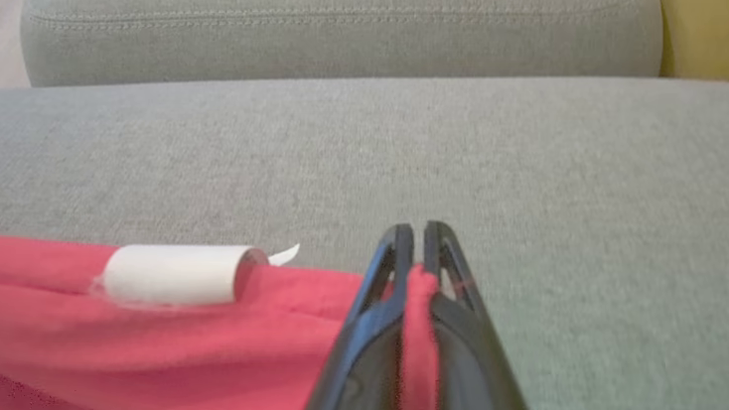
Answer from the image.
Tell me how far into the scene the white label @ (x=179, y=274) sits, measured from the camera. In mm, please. I'd estimate 133 mm.
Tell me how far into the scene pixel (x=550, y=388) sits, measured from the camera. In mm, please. I'd estimate 157 mm.
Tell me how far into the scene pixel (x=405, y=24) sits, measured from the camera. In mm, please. I'd estimate 361 mm.
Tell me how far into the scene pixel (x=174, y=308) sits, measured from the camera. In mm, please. I'd estimate 132 mm.
